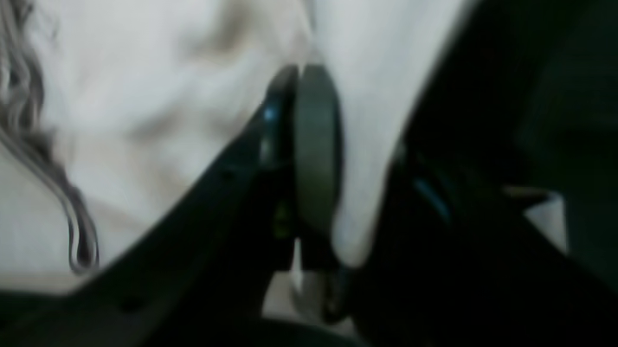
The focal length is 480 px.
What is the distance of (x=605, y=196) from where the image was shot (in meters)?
0.15

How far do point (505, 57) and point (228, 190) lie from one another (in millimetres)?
109

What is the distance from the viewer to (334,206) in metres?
0.10

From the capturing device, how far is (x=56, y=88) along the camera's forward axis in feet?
0.75

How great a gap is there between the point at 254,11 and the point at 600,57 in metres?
0.12

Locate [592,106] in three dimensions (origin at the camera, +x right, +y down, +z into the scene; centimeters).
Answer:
(8.8, -2.1, 14.0)

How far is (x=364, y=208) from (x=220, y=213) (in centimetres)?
3.4

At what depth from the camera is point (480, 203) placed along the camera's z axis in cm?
7.3

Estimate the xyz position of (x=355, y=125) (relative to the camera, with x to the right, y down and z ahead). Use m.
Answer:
(0.010, -0.010, 0.097)

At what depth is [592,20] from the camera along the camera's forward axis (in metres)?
0.13

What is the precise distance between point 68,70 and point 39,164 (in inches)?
2.10

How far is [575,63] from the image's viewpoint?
0.455ft

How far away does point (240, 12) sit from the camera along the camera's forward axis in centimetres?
17.2

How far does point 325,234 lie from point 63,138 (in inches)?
7.18

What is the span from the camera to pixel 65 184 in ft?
0.79

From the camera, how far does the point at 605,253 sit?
15.1 centimetres

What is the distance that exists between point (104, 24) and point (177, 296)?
187 mm

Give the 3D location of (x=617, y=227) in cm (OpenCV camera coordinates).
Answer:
(10.0, 1.7, 14.7)
